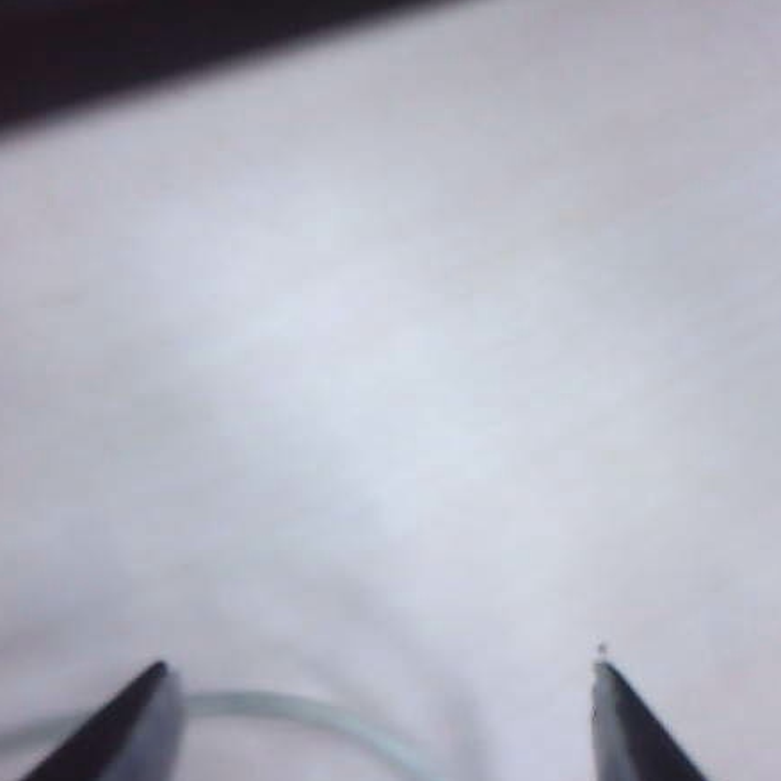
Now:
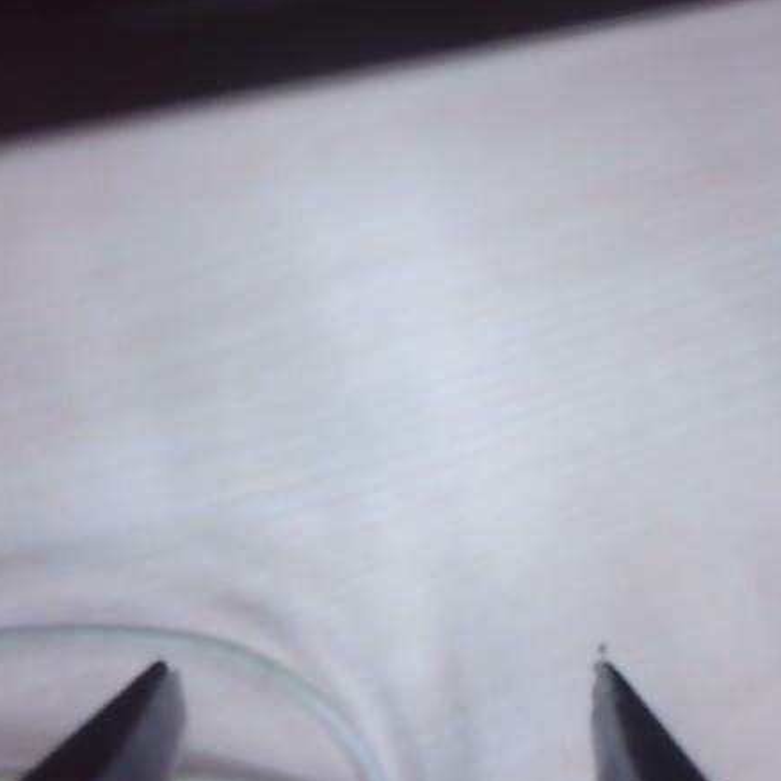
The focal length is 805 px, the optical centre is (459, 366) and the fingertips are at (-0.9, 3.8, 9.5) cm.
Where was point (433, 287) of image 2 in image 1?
[415, 276]
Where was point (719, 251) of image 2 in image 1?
[705, 197]
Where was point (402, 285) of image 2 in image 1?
[383, 277]
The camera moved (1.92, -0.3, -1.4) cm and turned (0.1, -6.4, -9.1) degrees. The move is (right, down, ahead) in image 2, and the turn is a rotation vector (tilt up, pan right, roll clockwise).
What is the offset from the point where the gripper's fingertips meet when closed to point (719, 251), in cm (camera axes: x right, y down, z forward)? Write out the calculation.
Same point in image 1: (705, 197)
Lens distortion: small
With the camera's turn undone = (705, 197) rotated by (-0.1, 6.4, 9.1) degrees = (832, 241)
Parallax in x = 832 − 719 = 113 px
Pixels from centre = 832 − 459 = 373 px
Depth = (focal length × move right − pixels from centre × move ahead) / parallax = (805 × 1.92 − 373 × (-1.4)) / 113 = (1545.6 − (-522.2)) / 113 = 2067.8 / 113 = 18.3 cm
Right of the camera = (x − centre x) × depth / focal length = (719 − 459) × 18.3 / 805 = 5.9 cm
Down from the camera = (y − centre y) × depth / focal length = (251 − 366) × 18.3 / 805 = -2.6 cm
Offset = (right, down, depth) − fingertips = (5.9, -2.6, 18.3) − (-0.9, 3.8, 9.5) = (6.8, -6.4, 8.8) cm
Would the fingertips close on that exact spot? no
